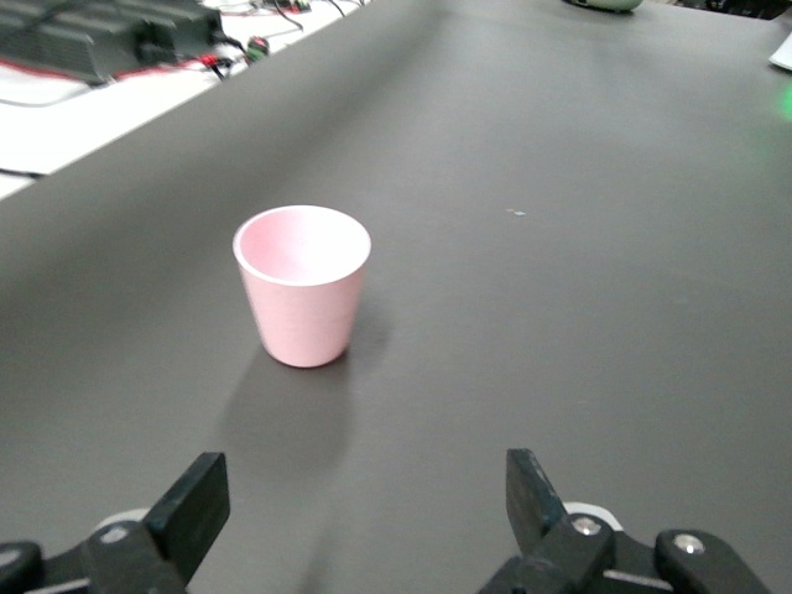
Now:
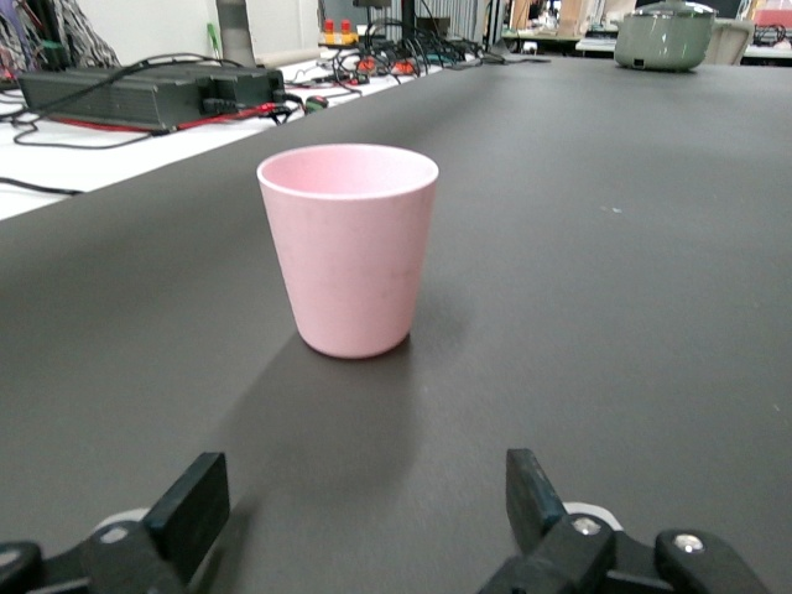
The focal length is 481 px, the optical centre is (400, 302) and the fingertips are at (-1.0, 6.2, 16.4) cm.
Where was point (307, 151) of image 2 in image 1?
[270, 219]
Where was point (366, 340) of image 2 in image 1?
[316, 357]
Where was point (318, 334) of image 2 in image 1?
[281, 353]
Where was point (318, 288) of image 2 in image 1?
[281, 330]
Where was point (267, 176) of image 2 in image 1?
[244, 251]
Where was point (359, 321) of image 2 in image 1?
[310, 347]
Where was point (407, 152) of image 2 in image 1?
[348, 218]
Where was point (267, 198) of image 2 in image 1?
[245, 274]
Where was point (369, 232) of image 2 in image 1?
[319, 301]
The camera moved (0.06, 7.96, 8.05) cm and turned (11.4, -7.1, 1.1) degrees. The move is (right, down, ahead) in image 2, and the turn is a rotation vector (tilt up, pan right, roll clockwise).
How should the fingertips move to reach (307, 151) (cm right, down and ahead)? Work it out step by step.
In image 1: (270, 219)
Lens distortion: small
With the camera's turn undone = (270, 219) rotated by (-11.4, 7.1, -1.1) degrees = (333, 318)
Parallax in y = 318 − 151 = 167 px
Pixels from centre = 318 − 302 = 16 px
Depth = (focal length × move down − pixels from centre × move ahead) / parallax = (481 × 7.96 − 16 × 8.05) / 167 = (3828.76 − 128.8) / 167 = 3699.96 / 167 = 22.2 cm
Right of the camera = (x − centre x) × depth / focal length = (307 − 400) × 22.2 / 481 = -4.3 cm
Down from the camera = (y − centre y) × depth / focal length = (151 − 302) × 22.2 / 481 = -7.0 cm
Offset = (right, down, depth) − fingertips = (-4.3, -7.0, 22.2) − (-1.0, 6.2, 16.4) = (-3.3, -13.2, 5.8) cm
Between the fingers? no
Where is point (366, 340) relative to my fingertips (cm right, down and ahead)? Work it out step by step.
In image 1: (316, 357)
Lens distortion: small
With the camera's turn undone = (316, 357) rotated by (-11.4, 7.1, -1.1) degrees = (376, 457)
Parallax in y = 457 − 340 = 117 px
Pixels from centre = 457 − 302 = 155 px
Depth = (focal length × move down − pixels from centre × move ahead) / parallax = (481 × 7.96 − 155 × 8.05) / 117 = (3828.76 − 1247.75) / 117 = 2581.01 / 117 = 22.1 cm
Right of the camera = (x − centre x) × depth / focal length = (366 − 400) × 22.1 / 481 = -1.6 cm
Down from the camera = (y − centre y) × depth / focal length = (340 − 302) × 22.1 / 481 = 1.7 cm
Offset = (right, down, depth) − fingertips = (-1.6, 1.7, 22.1) − (-1.0, 6.2, 16.4) = (-0.6, -4.5, 5.7) cm
Between the fingers? no
